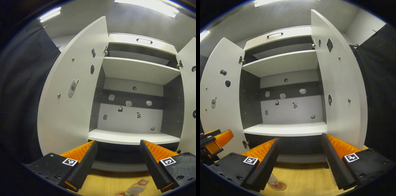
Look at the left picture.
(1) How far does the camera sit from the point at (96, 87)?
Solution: About 471 millimeters.
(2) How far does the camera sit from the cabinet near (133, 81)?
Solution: About 621 millimeters.
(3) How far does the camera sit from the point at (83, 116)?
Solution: About 284 millimeters.
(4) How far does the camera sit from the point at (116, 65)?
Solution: About 471 millimeters.
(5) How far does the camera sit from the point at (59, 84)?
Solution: About 151 millimeters.
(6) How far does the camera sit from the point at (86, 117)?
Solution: About 309 millimeters.
